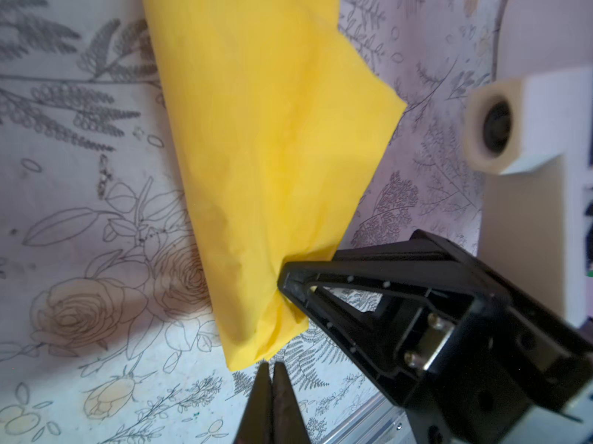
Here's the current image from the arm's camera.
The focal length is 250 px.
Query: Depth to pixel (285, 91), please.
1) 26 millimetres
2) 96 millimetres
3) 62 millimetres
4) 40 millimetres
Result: 2) 96 millimetres
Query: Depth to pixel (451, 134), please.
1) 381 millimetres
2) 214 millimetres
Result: 2) 214 millimetres
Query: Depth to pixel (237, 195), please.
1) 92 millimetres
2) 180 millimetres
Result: 1) 92 millimetres
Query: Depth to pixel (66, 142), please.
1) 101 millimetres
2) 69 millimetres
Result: 2) 69 millimetres
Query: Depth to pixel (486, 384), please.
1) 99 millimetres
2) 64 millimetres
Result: 1) 99 millimetres
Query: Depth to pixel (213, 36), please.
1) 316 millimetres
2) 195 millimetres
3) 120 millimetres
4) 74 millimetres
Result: 4) 74 millimetres
